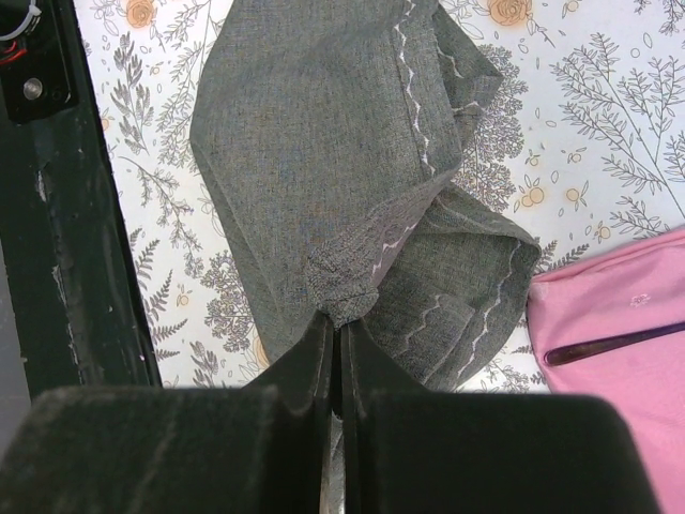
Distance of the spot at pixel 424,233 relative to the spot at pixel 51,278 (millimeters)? ~328 mm
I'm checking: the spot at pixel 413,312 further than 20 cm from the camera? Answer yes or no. yes
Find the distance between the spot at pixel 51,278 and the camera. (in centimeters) ~37.2 cm
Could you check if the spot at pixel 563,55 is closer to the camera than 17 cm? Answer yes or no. no
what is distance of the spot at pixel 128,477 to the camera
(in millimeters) ~30 mm
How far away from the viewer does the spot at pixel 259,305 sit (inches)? ~13.0 in
